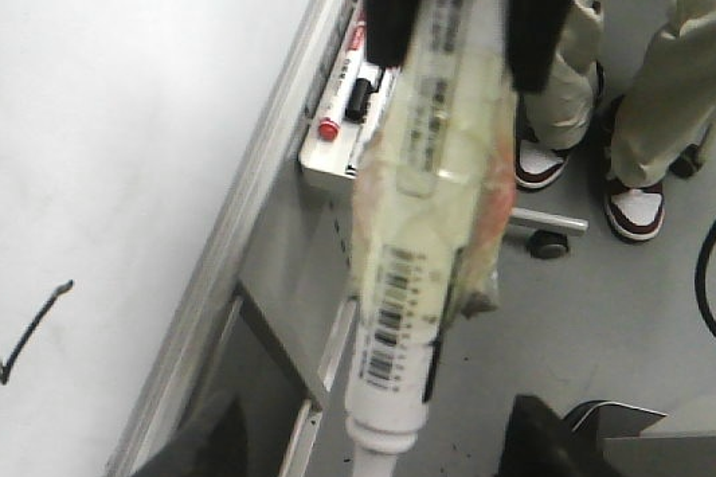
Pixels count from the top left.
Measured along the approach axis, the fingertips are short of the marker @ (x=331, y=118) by 0.41 m.
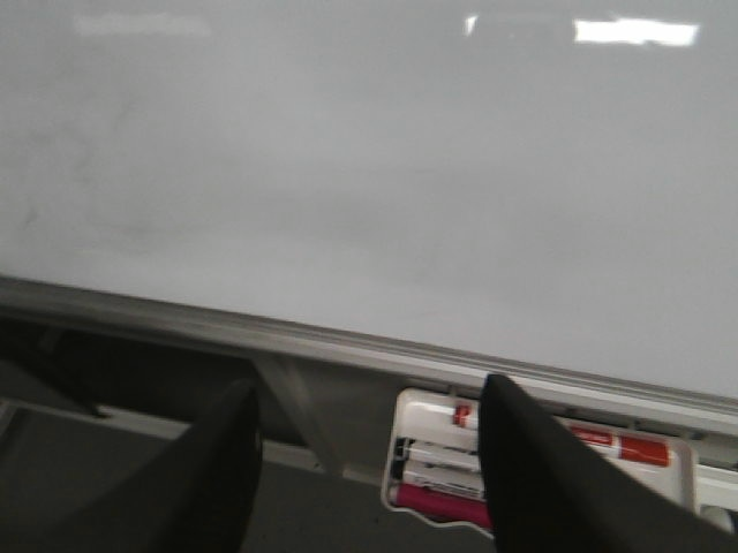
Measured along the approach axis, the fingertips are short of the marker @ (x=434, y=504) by 0.21 m.
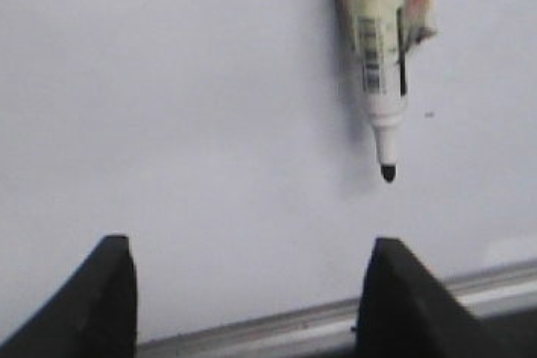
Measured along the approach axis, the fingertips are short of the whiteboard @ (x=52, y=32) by 0.13 m.
